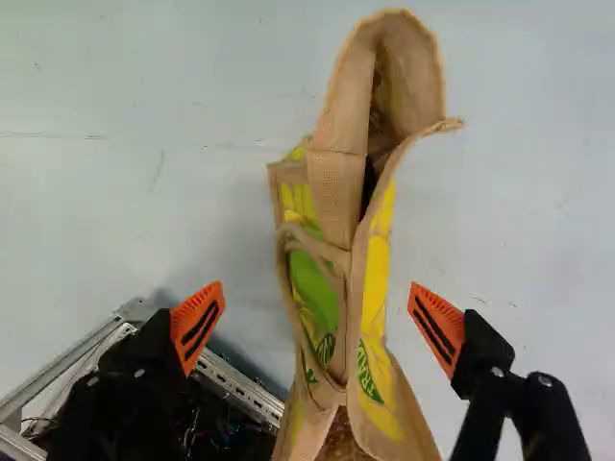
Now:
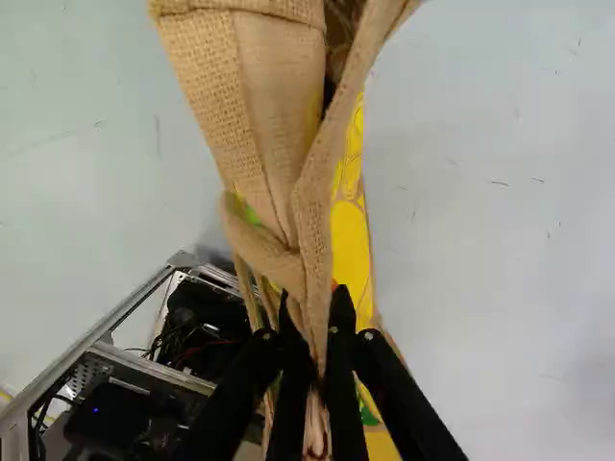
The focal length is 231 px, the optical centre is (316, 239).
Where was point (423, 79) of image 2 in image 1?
[433, 196]
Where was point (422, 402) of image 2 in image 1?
on the gripper
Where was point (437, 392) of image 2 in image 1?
out of view
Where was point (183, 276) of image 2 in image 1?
[129, 329]
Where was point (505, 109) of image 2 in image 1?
[496, 239]
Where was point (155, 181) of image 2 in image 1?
[135, 212]
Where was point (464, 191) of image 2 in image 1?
[448, 301]
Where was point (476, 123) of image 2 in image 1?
[469, 244]
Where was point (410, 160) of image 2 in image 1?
[406, 261]
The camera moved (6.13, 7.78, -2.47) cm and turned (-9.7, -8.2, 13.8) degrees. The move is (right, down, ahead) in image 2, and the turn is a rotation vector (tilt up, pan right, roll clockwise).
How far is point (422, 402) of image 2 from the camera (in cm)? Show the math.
Match in image 1: it moves with the camera, so can't triangulate
Depth by eye ≈ 9.2 cm
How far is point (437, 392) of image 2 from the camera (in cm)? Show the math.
Match in image 1: out of view, so can't triangulate
Depth by eye ≈ 80.7 cm
